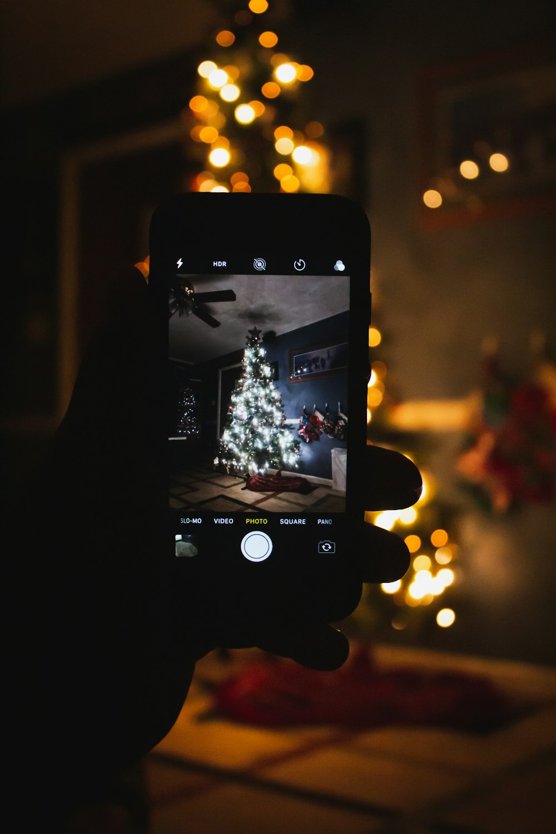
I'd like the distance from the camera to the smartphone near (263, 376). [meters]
0.277 m or so.
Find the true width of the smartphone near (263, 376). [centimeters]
I'd put it at 6.4 cm.
